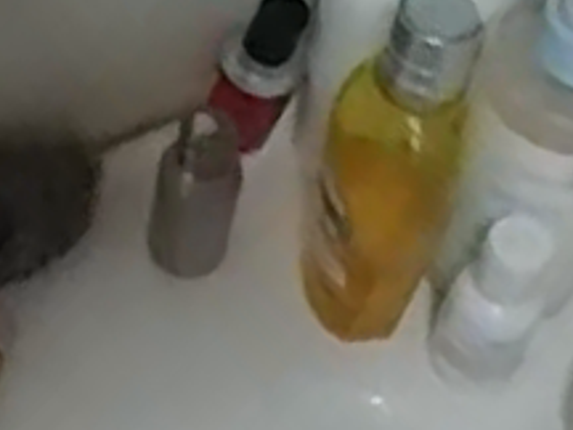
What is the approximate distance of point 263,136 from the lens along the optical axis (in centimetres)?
64.9

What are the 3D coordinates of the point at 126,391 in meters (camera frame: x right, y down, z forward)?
(-0.061, 0.067, 0.595)

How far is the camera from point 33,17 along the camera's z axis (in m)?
0.593

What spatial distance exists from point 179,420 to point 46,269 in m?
0.077

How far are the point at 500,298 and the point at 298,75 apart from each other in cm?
11.7

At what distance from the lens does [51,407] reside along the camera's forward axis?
0.580 metres

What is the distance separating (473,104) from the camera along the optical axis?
22.26 inches

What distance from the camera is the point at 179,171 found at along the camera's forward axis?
1.890 ft

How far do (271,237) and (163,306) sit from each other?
0.183 feet

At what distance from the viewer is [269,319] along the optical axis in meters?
0.622

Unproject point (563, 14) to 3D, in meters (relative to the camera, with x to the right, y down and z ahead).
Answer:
(0.091, -0.066, 0.529)

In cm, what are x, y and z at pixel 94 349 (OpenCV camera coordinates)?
(-7.3, 5.1, 59.7)

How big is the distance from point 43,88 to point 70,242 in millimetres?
61

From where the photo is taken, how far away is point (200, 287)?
0.621 meters

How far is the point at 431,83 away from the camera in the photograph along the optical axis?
51.9cm

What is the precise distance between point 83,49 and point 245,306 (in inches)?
4.71

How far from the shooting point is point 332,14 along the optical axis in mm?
590
